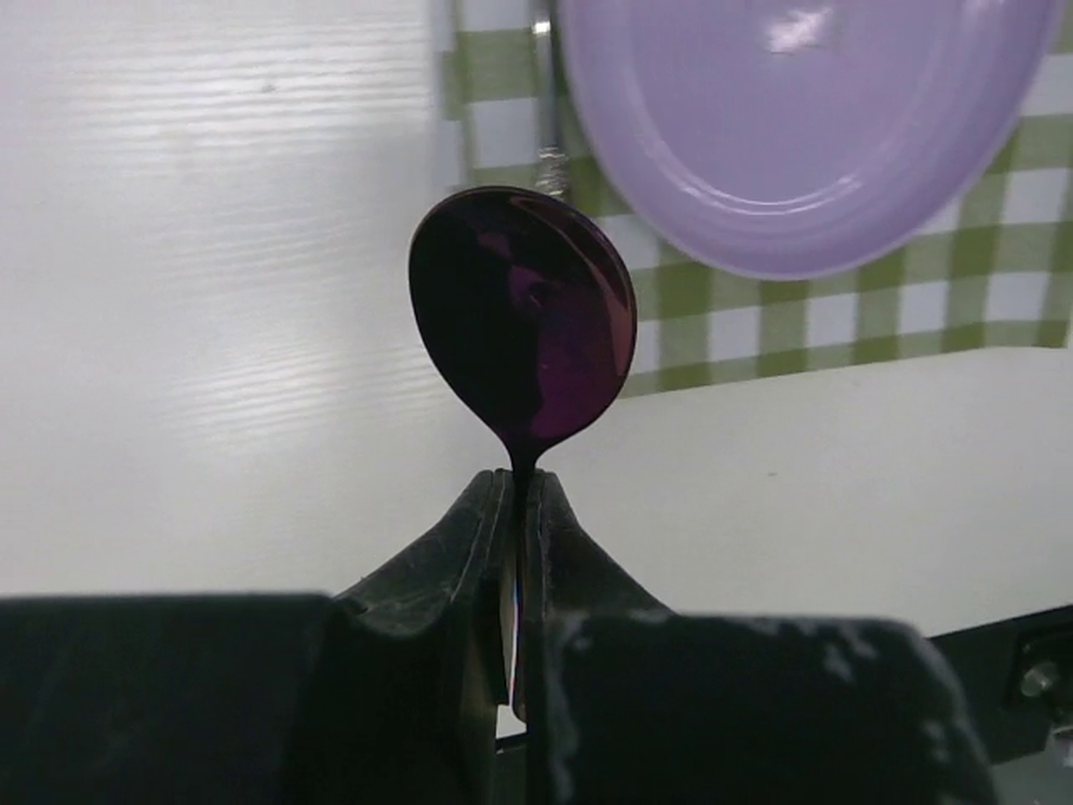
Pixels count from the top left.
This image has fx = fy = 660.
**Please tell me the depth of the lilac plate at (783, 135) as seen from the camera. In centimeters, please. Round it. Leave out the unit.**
27

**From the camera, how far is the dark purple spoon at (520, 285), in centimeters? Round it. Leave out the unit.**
12

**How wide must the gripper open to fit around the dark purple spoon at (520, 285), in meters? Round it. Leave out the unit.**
0.04

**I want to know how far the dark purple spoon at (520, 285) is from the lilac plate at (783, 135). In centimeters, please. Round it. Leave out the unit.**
21

